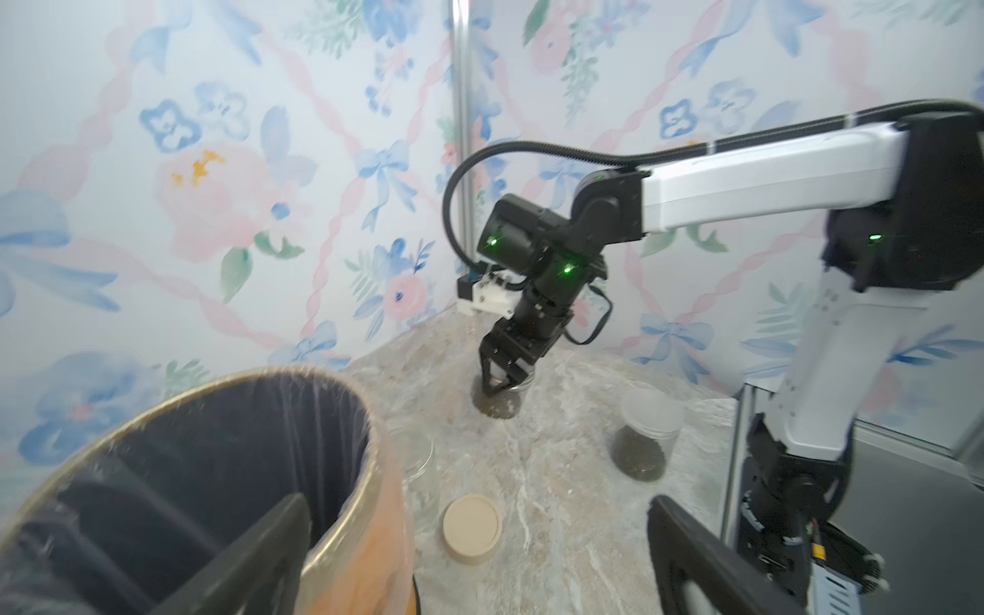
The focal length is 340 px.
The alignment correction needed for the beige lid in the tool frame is 2cm left and 36cm down.
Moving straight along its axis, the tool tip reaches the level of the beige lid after 24cm.
